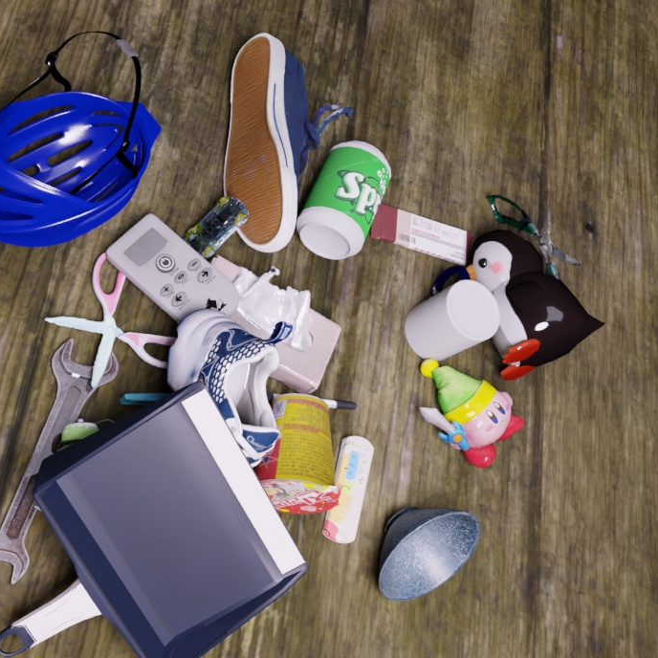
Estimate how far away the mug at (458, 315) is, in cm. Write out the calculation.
Endpoints: (407, 343), (496, 299)
Actual span ≈ 12.6 cm
Apparent span = √((496 - 407)² + (343 - 299)²) = 99 px
Focal length ≈ 880 px
Distance from the camera = focal length × actual span / apparent span = 880 × 12.6 / 99 = 112.0 cm
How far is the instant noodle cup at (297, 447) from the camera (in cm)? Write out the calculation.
Endpoints: (297, 393), (297, 514)
Actual span ≈ 13.4 cm
Apparent span = 514 - 393 = 121 px
Distance from the camera = focal length × actual span / apparent span = 880 × 13.4 / 121 = 97.5 cm
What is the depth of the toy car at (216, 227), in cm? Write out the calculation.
Endpoints: (194, 249), (241, 201)
Actual span ≈ 8.0 cm
Apparent span = √((241 - 194)² + (249 - 201)²) = 67 px
Distance from the camera = focal length × actual span / apparent span = 880 × 8.0 / 67 = 105.1 cm
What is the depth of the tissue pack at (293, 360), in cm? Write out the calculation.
Endpoints: (211, 262), (339, 339)
Actual span ≈ 17.4 cm
Apparent span = √((339 - 211)² + (339 - 262)²) = 149 px
Distance from the camera = focal length × actual span / apparent span = 880 × 17.4 / 149 = 102.8 cm
